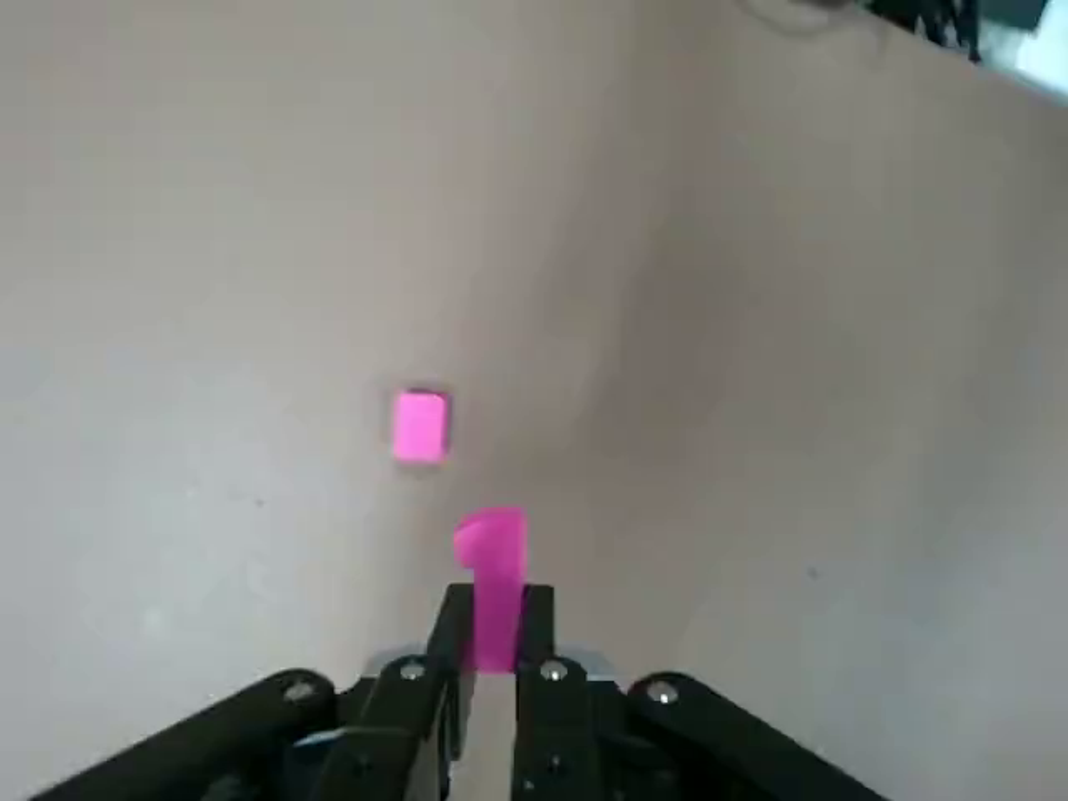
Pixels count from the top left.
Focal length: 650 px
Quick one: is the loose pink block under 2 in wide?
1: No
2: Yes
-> 2: Yes
